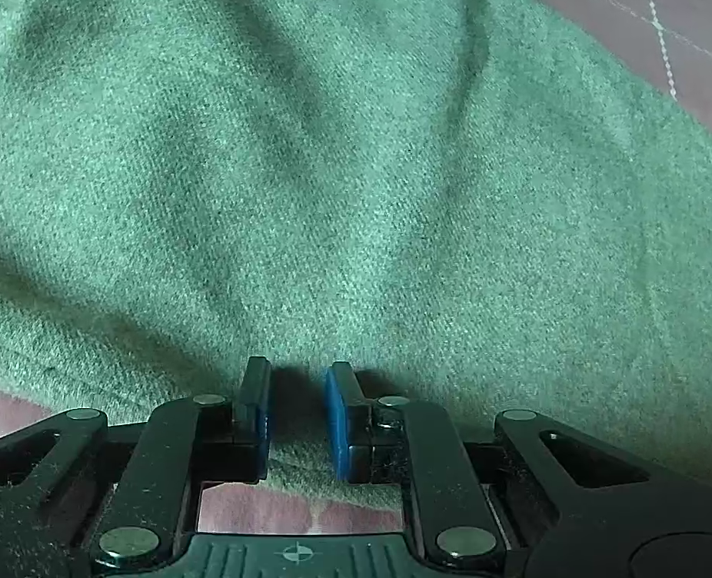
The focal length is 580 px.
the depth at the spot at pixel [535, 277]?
Roughly 20.7cm

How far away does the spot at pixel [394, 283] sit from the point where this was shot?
Roughly 19.1cm

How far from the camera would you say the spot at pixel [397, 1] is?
Roughly 23.7cm

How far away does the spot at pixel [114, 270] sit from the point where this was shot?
Roughly 16.3cm

